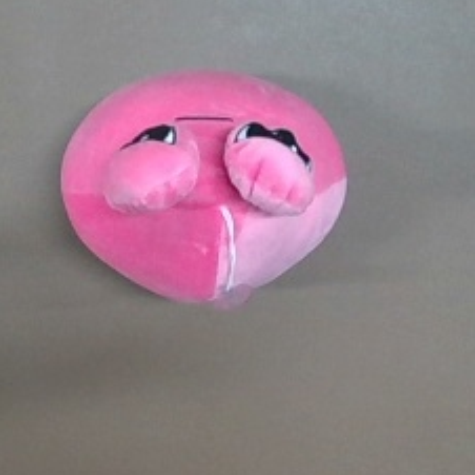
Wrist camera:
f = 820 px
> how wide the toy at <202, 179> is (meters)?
0.173 meters
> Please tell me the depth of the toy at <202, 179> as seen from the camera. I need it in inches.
18.2 inches
